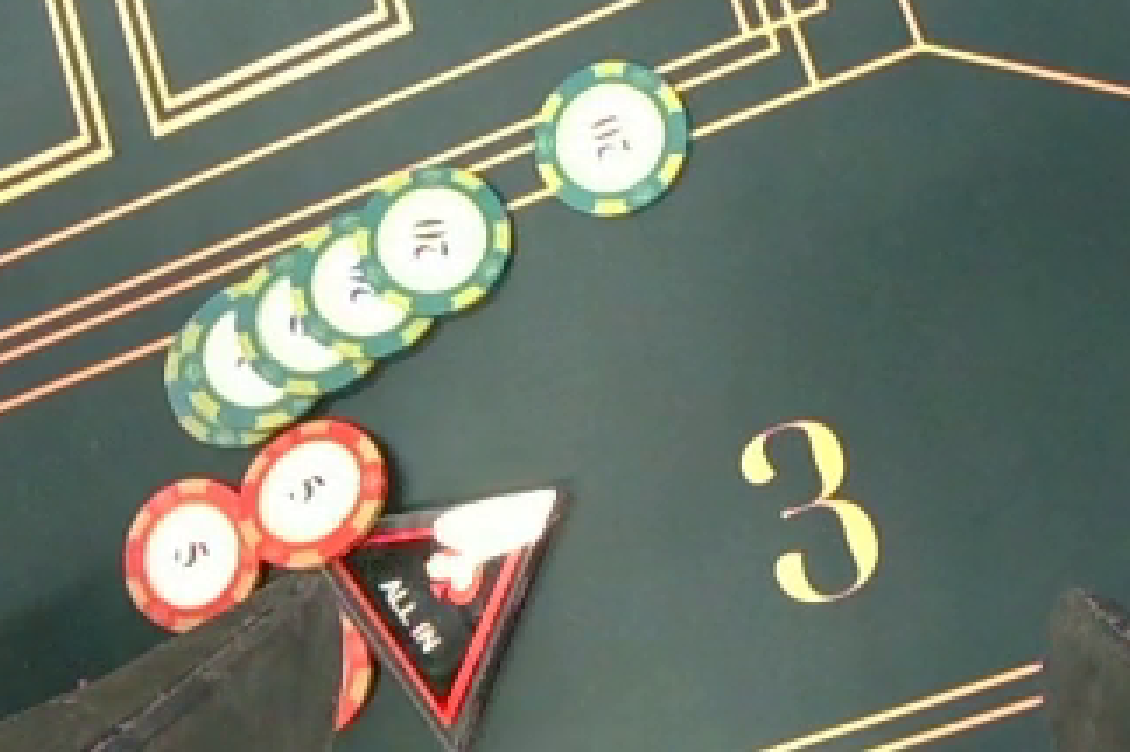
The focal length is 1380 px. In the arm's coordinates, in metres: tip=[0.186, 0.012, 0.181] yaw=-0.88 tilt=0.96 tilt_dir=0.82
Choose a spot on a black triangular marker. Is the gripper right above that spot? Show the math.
Black triangular marker: at (432, 585)
Spot straight below the gripper: (843, 580)
Offset right in the image ≈ -0.102 m
Offset up in the image ≈ -0.001 m
Image right, in the arm's axes = (cos(yaw), sin(yaw)) = (cos(-0.88), sin(-0.88)) = (0.637, -0.771)
Image up, in the arm's axes = (-sin(yaw), cos(yaw)) = (0.771, 0.637)
Move = offset right × image right + offset up × image up = -0.102 × (0.637, -0.771) + (-0.001) × (0.771, 0.637) = (-0.066, 0.078) m
Target = tip + move = (0.186, 0.012) + (-0.066, 0.078) = (0.120, 0.090) m
Length of the move = √((-0.066)² + 0.078²) = 0.102 m
Lined up (within 0.02 m)? 0.102 ≥ 0.02, so no
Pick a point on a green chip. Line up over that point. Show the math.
Green chip: at (610, 127)
Spot straight below the gripper: (843, 580)
Offset right in the image ≈ -0.058 m
Offset up in the image ≈ 0.114 m
Image right, in the arm's axes = (cos(yaw), sin(yaw)) = (cos(-0.88), sin(-0.88)) = (0.637, -0.771)
Image up, in the arm's axes = (-sin(yaw), cos(yaw)) = (0.771, 0.637)
Move = offset right × image right + offset up × image up = -0.058 × (0.637, -0.771) + 0.114 × (0.771, 0.637) = (0.051, 0.117) m
Target = tip + move = (0.186, 0.012) + (0.051, 0.117) = (0.237, 0.129) m
Length of the move = √(0.051² + 0.117²) = 0.128 m
Lined up to begin with (within 0.02 m)? 0.128 ≥ 0.02, so no
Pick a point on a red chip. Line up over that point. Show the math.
Red chip: at (316, 487)
Spot straight below the gripper: (843, 580)
Offset right in the image ≈ -0.133 m
Offset up in the image ≈ 0.023 m
Image right, in the arm's axes = (cos(yaw), sin(yaw)) = (cos(-0.88), sin(-0.88)) = (0.637, -0.771)
Image up, in the arm's axes = (-sin(yaw), cos(yaw)) = (0.771, 0.637)
Move = offset right × image right + offset up × image up = -0.133 × (0.637, -0.771) + 0.023 × (0.771, 0.637) = (-0.067, 0.117) m
Target = tip + move = (0.186, 0.012) + (-0.067, 0.117) = (0.119, 0.129) m
Length of the move = √((-0.067)² + 0.117²) = 0.135 m
Lined up to begin with (within 0.02 m)? 0.135 ≥ 0.02, so no
